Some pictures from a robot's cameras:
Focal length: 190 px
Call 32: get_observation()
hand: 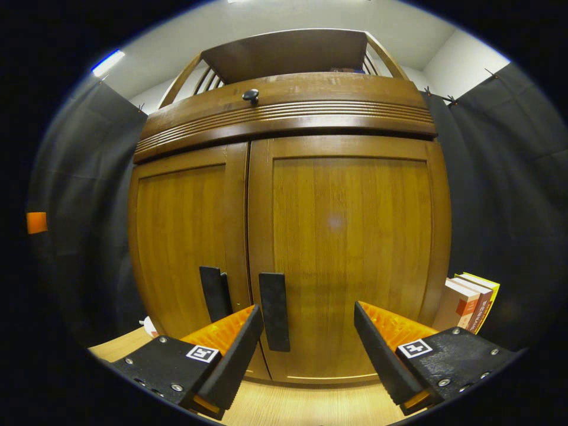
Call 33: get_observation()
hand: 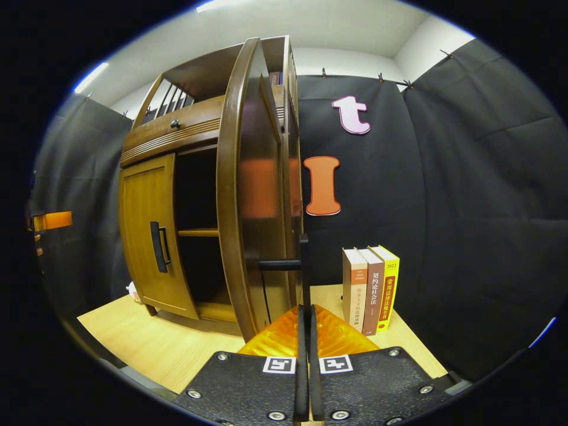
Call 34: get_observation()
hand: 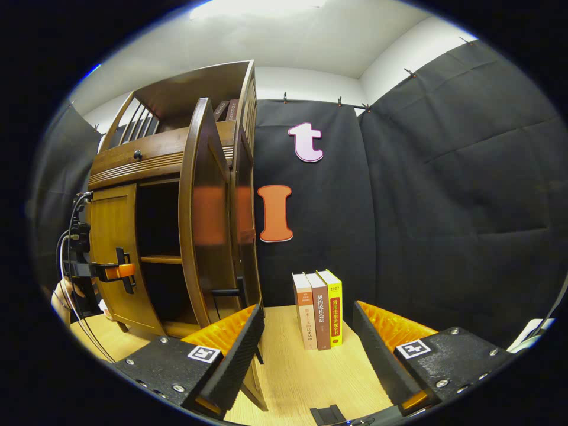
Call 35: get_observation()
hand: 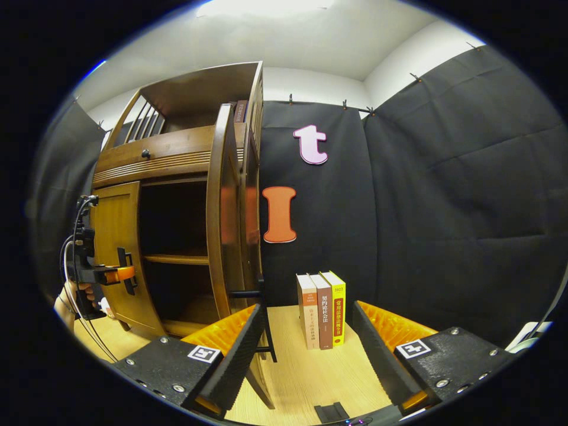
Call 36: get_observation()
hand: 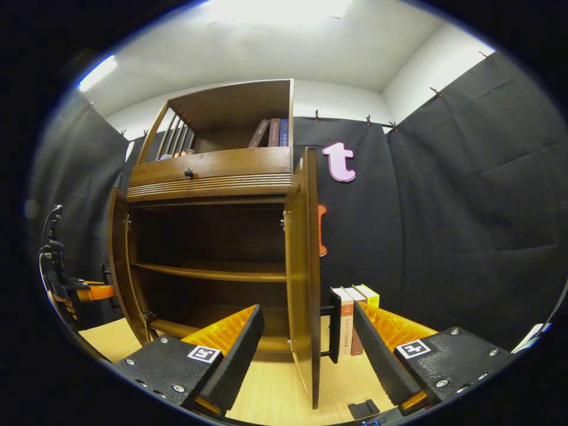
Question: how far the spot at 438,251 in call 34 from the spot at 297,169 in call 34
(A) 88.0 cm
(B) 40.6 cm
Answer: A

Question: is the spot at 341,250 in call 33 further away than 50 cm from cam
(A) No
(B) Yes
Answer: B

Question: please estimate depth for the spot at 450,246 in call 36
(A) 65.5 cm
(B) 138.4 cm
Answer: A

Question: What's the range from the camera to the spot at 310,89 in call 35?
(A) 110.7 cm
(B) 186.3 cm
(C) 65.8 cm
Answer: B

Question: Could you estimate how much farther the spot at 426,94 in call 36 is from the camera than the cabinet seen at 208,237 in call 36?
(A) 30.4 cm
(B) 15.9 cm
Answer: A

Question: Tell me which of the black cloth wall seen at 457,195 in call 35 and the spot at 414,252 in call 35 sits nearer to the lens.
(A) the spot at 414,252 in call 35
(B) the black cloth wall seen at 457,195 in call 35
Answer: B

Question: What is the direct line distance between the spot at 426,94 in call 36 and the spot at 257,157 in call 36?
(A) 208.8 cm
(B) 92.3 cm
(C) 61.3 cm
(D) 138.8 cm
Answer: A

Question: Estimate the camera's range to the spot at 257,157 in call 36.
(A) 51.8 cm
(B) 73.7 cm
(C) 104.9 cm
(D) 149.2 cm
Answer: A

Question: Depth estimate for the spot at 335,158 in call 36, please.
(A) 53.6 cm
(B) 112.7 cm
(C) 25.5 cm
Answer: B

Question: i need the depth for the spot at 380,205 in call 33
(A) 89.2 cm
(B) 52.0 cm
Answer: A

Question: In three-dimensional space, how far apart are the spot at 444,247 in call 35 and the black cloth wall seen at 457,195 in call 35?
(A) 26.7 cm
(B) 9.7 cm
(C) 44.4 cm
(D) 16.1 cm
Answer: A

